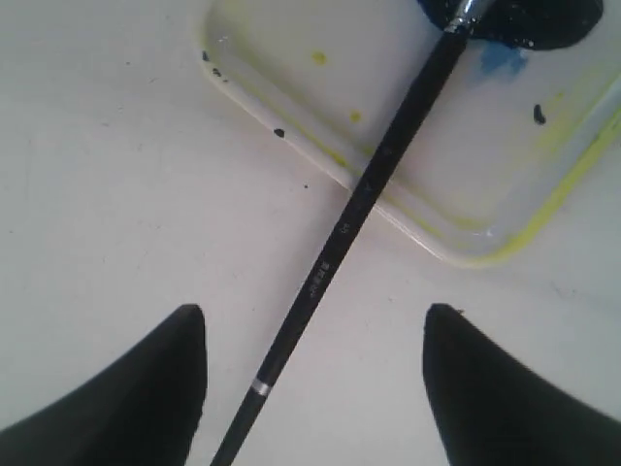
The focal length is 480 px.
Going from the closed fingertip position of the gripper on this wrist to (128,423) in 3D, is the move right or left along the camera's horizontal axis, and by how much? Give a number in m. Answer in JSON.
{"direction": "left", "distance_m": 0.029}

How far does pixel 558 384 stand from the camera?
24.3 centimetres

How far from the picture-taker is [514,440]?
0.072m

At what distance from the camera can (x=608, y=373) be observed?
0.242 meters

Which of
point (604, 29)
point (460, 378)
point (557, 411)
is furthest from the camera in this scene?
point (604, 29)

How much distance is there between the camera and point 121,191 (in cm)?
23.9

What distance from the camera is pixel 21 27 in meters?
0.232

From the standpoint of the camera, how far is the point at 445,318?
105 mm

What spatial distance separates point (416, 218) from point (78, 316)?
0.177 meters

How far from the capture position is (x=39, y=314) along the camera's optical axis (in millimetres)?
244

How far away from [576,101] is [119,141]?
8.77 inches

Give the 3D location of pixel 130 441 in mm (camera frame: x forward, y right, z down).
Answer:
(74, -27, 35)

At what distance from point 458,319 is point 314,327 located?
14.4 cm

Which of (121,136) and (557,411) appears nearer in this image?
(557,411)

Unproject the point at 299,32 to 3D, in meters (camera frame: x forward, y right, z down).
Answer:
(0.232, -0.005, -0.086)

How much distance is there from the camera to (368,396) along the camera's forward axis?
0.805 ft

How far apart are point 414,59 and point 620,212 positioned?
0.126 m

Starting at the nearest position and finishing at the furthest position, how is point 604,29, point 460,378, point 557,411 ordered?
point 557,411, point 460,378, point 604,29

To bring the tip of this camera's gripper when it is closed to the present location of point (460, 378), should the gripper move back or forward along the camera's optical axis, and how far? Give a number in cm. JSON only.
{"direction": "back", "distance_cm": 2.5}

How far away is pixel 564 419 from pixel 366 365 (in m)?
0.181

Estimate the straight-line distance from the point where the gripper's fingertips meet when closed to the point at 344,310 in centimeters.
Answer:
12.5

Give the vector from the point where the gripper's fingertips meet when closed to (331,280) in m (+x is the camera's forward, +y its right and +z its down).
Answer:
(0.102, 0.009, 0.000)

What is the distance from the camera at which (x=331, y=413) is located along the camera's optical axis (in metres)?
0.246

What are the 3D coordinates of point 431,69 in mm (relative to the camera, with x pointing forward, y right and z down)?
(220, 56, -65)

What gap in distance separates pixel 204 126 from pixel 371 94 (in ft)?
0.274

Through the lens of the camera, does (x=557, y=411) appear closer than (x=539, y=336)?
Yes
